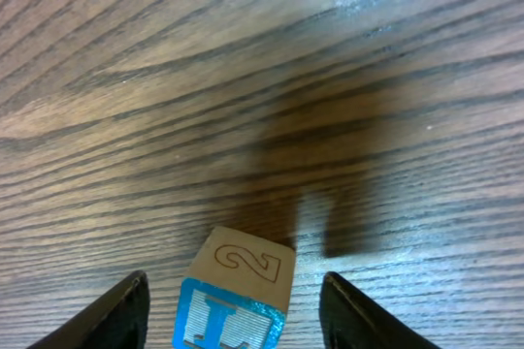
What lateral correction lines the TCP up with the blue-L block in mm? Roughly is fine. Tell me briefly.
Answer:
About 2 millimeters to the left.
